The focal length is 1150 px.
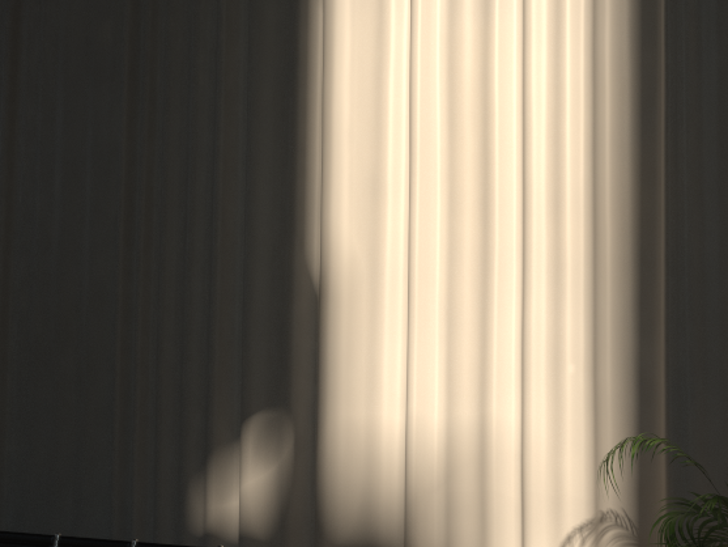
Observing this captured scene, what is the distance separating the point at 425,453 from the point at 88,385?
2541 millimetres

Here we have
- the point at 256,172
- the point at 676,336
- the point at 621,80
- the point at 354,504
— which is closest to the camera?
the point at 676,336

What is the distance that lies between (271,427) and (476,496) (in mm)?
1375

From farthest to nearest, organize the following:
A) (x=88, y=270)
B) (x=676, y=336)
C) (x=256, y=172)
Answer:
(x=88, y=270), (x=256, y=172), (x=676, y=336)

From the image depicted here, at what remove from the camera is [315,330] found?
6.77m

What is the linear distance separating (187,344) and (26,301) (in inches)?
60.1

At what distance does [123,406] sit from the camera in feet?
24.0

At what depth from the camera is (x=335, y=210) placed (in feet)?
22.0

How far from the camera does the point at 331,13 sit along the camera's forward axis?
22.6 feet

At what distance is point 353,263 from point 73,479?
8.29 ft

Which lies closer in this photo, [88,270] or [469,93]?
[469,93]

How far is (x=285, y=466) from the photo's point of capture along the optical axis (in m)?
6.62

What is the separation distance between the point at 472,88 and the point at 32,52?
3481 millimetres

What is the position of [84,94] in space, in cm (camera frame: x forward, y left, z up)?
(789, 191, 122)

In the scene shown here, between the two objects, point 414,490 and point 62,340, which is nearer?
point 414,490

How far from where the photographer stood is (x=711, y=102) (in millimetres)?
5770

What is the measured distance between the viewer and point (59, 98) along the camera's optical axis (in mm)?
7982

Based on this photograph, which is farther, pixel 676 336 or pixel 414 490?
pixel 414 490

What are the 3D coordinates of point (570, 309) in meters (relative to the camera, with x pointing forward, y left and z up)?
(5.95, -1.04, -0.19)

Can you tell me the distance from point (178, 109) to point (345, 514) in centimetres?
285

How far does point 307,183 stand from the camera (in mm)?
6886

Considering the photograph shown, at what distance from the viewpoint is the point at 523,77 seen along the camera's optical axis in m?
6.27

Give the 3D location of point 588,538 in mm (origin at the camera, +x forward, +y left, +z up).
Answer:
(5766, -1126, -1329)
